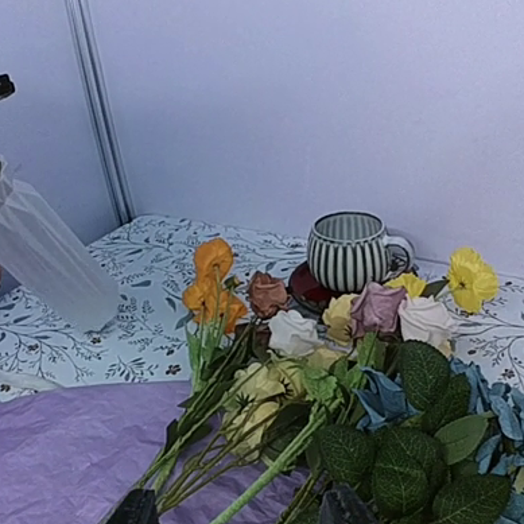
1. Reading this photo right to left, which comes first, the pink flower @ (375, 307) or the white vase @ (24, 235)?
The pink flower.
2. Nudging the white vase so it sits nearer the image's vertical centre line means moving it which way, left or right?
Right.
